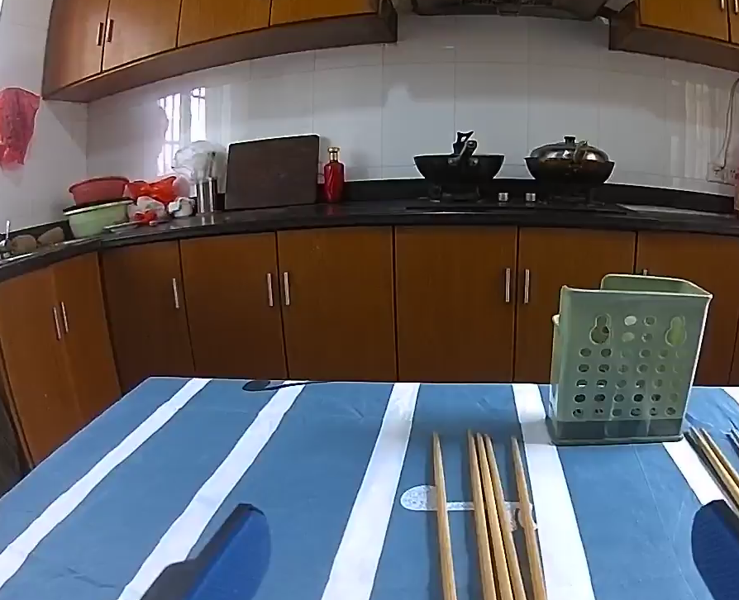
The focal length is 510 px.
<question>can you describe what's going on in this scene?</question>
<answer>it's a kitchen with wooden cabinets, a dark counter and white wall tiles. in front is a table with a blue and white striped cover, holding some chopsticks and a green plastic holder with holes in it. two dark pans sit on the stove at the back, and parts of the blue gripper show at the bottom.</answer>
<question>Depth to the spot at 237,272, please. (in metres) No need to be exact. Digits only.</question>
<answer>1.7</answer>
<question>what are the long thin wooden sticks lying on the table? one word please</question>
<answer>chopsticks</answer>
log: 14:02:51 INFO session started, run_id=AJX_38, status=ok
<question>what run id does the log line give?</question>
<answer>the run id in the log is AJX_38.</answer>
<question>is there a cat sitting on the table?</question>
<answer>no, there's no cat on the table.</answer>
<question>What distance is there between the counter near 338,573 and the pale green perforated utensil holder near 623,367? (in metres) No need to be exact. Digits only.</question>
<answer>0.3</answer>
